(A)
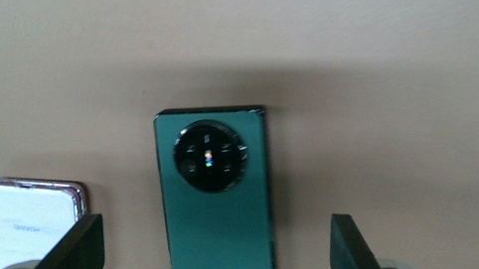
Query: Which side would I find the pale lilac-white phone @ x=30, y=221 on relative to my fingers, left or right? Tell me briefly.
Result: left
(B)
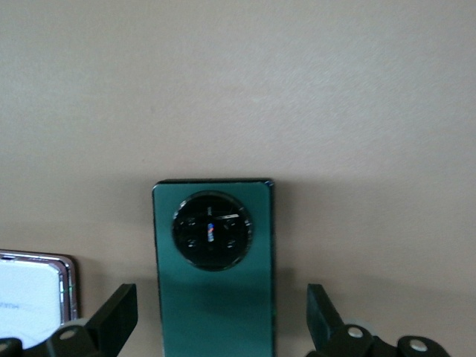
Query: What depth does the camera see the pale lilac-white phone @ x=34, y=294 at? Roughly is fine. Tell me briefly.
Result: Estimated at 176 millimeters.
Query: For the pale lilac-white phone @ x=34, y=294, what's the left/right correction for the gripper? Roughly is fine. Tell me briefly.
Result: I'd say 116 millimeters left.
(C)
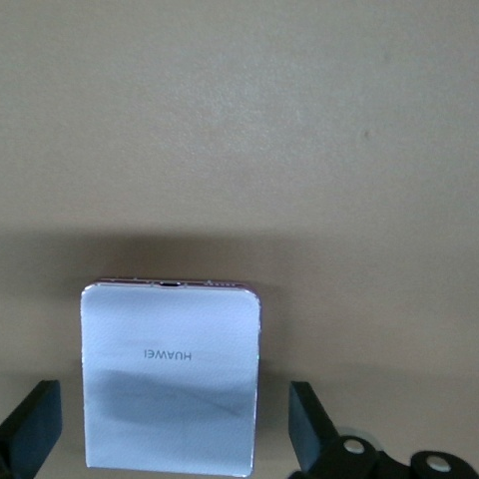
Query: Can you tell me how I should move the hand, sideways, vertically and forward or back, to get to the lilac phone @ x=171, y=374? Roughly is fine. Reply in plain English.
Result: 1 millimeter left, 9 millimeters up and 4 millimeters back from the fingertips.
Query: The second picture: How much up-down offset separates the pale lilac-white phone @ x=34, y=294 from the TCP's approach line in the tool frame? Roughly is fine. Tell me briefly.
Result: Approximately 8 millimeters down.
